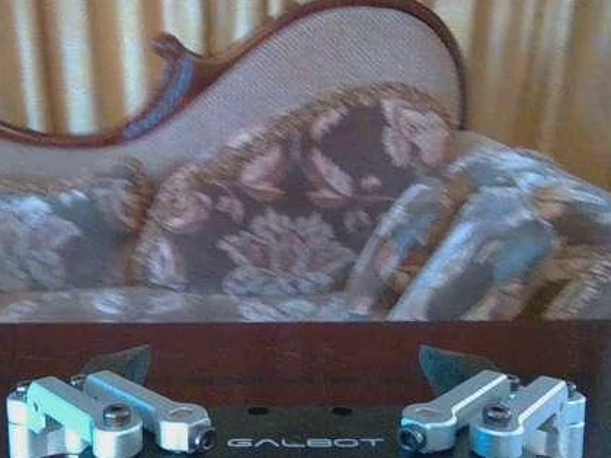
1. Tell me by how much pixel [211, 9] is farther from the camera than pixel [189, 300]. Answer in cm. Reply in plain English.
Pixel [211, 9] is 61 centimeters farther back.
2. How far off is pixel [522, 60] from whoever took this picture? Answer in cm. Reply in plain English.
Depth: 214 centimeters.
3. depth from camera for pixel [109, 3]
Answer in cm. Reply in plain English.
Roughly 187 centimeters.
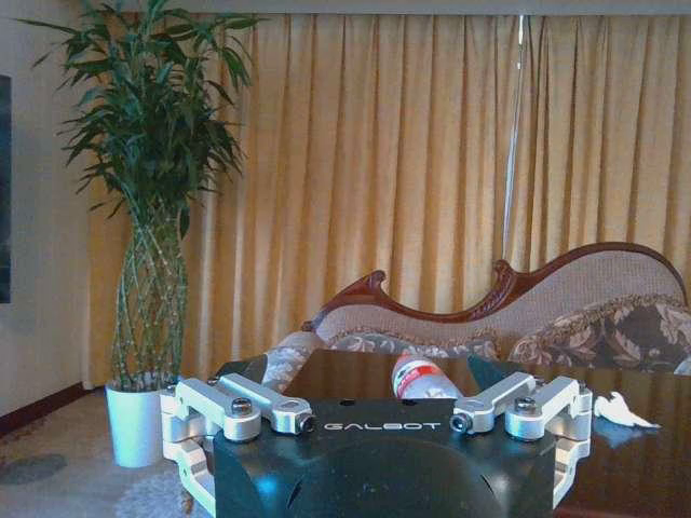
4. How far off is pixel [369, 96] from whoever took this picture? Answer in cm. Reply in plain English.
Depth: 246 centimeters.
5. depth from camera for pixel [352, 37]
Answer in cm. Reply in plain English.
Roughly 245 centimeters.
